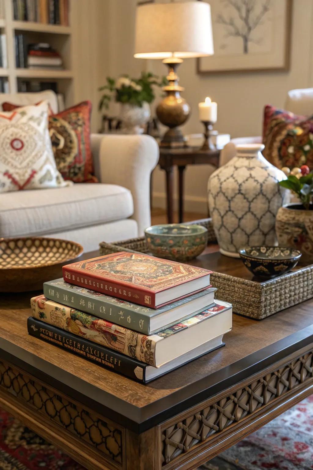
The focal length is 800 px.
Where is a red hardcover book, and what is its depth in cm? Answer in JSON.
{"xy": [138, 278], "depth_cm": 143.6}
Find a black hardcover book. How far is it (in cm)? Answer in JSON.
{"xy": [112, 355], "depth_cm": 138.3}
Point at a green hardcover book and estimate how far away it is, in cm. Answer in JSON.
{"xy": [127, 308], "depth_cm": 137.2}
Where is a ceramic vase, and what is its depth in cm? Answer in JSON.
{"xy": [245, 200], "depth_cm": 202.3}
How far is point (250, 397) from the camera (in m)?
1.423
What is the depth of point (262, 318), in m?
1.610
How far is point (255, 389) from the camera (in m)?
1.433
